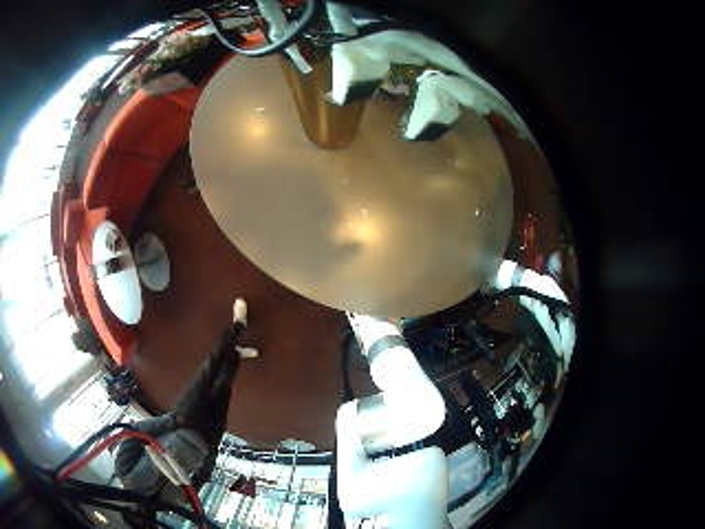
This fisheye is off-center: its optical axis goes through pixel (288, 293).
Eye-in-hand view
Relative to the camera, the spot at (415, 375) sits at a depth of 20.3 cm.
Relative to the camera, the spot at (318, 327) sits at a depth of 130.3 cm.
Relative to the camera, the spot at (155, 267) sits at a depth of 132.4 cm.
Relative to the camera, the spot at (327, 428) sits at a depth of 188.8 cm.
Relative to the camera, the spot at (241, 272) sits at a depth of 123.9 cm.
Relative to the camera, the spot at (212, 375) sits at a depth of 100.0 cm.
